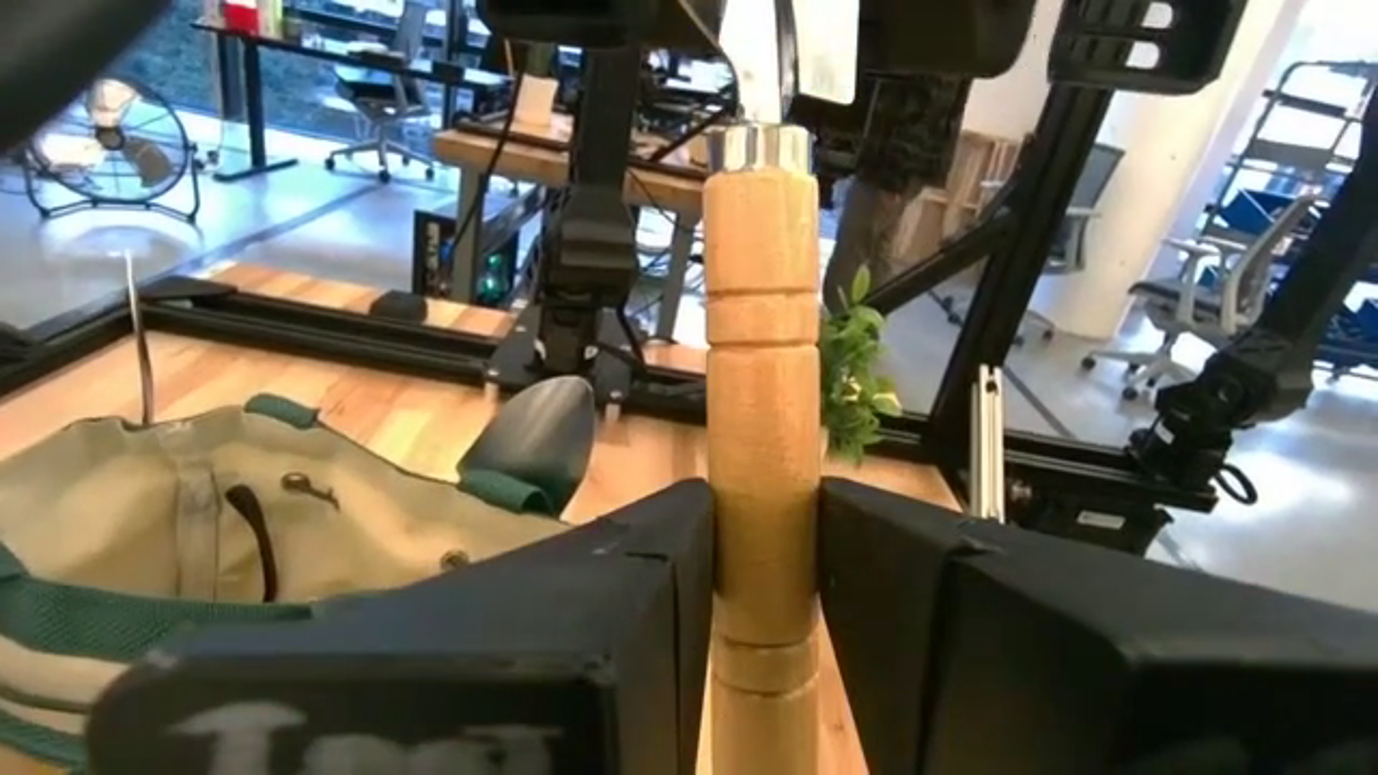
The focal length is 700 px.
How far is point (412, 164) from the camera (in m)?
4.583
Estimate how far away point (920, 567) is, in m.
0.069
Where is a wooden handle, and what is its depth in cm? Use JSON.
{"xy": [758, 201], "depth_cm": 9.8}
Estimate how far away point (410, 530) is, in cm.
25.5
